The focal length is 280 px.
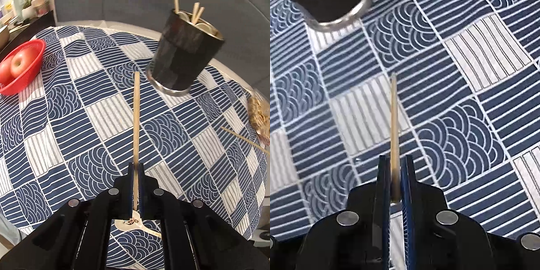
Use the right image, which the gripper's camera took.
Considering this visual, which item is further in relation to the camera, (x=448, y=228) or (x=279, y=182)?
(x=279, y=182)

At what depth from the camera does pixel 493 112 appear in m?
0.27

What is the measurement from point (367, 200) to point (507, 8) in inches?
11.19

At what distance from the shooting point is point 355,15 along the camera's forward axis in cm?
32.9

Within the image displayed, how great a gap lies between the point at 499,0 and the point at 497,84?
4.21 inches

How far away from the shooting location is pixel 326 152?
0.31m

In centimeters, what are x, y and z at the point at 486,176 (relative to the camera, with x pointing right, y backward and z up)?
(7.7, -25.5, -4.1)

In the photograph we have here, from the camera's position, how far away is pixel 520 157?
249 millimetres

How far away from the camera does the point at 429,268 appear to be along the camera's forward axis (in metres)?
0.07

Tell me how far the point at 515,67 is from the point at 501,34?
42 millimetres

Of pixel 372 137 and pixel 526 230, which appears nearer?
pixel 526 230

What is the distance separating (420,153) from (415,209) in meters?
0.19

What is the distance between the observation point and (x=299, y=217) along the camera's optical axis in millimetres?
298

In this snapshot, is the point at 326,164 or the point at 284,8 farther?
the point at 284,8

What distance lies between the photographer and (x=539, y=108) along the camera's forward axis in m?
0.25

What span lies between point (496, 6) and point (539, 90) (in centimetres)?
11.3

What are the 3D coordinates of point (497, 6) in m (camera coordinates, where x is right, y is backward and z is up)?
(0.110, -0.283, 0.145)

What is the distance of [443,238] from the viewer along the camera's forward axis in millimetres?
76

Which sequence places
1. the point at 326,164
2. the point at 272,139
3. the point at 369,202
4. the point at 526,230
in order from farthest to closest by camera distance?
the point at 272,139, the point at 326,164, the point at 526,230, the point at 369,202

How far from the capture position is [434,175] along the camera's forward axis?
10.60 inches

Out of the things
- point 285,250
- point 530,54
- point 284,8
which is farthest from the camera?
point 284,8

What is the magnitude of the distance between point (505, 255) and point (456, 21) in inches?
11.07

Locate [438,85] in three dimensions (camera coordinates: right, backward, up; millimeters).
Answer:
(35, -287, 51)
